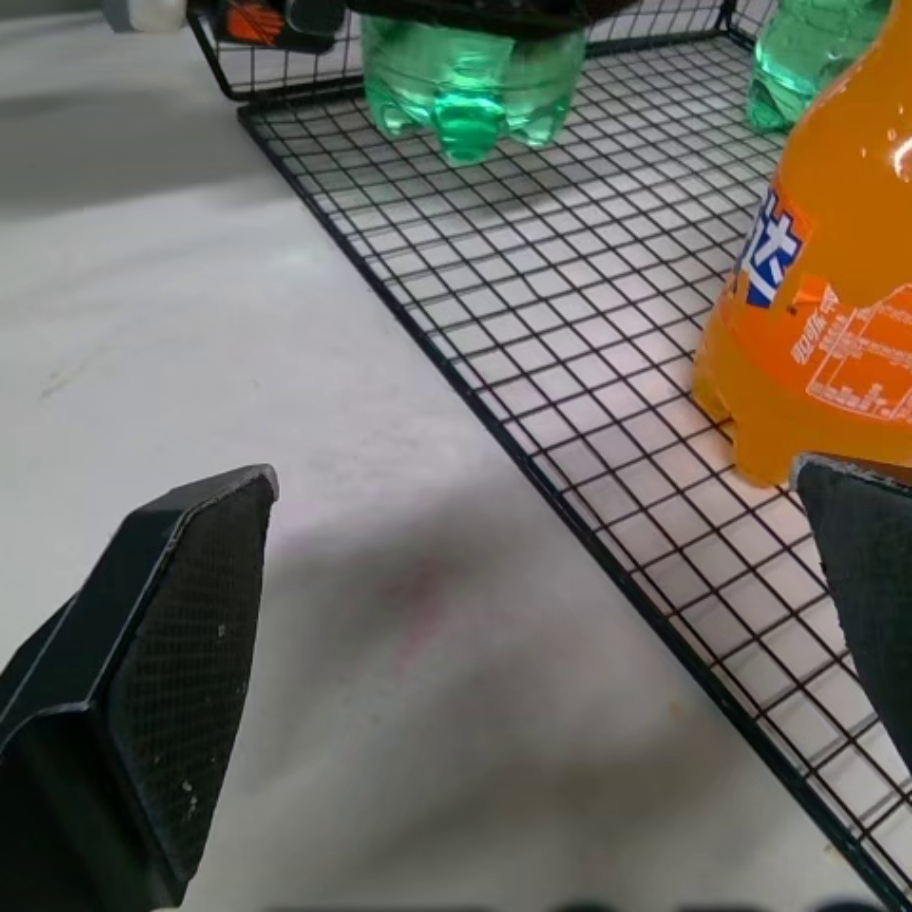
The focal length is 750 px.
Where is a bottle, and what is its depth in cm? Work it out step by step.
Pixel: (472, 86)
Edge pixels: (366, 86), (569, 101)
Apparent span = √((569 - 366)² + (101 - 86)²) = 204 px
Real span ≈ 6.0 cm
Depth = focal length · real span / apparent span = 750 · 6.0 / 204 = 22.1 cm
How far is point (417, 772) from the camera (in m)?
0.136
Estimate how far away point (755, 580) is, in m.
0.171
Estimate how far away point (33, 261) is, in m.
0.214
